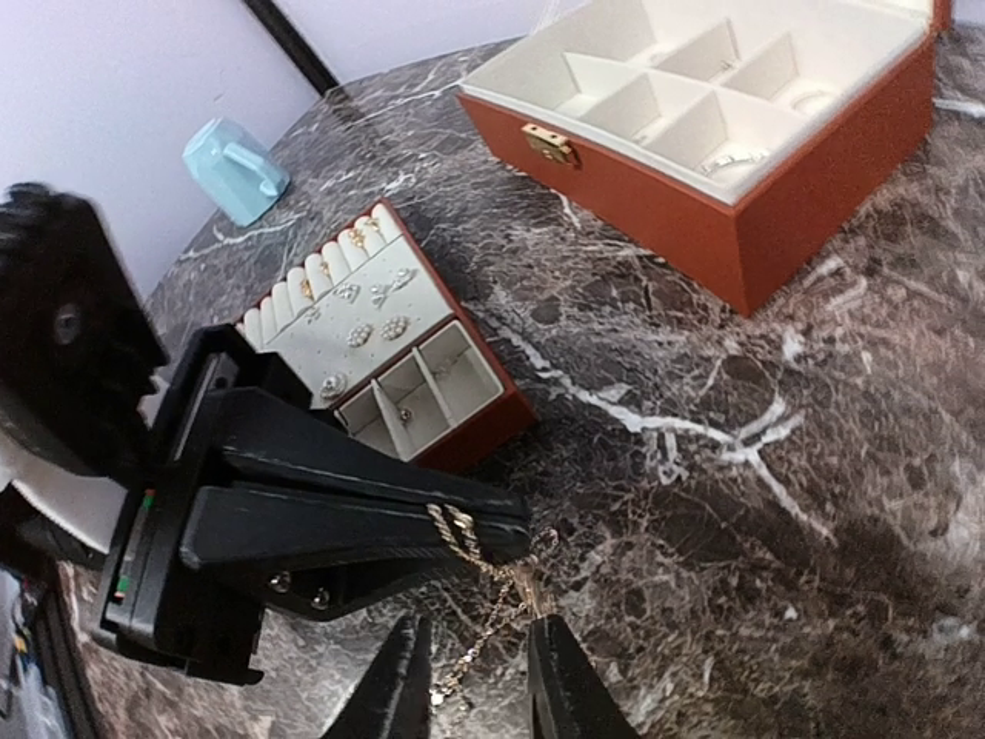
which direction does the cream-lined tray seen at <705, 91> need to go to line up with the gripper, right or left as seen in the picture? Format: JSON
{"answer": "left"}
Judging by the picture, is the gripper right of the jewelry box seen at <724, 130> or left of it? Format: JSON
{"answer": "left"}
Which vertical direction in the frame moves the gripper away from the cream-lined tray seen at <705, 91>? Format: JSON
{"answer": "down"}
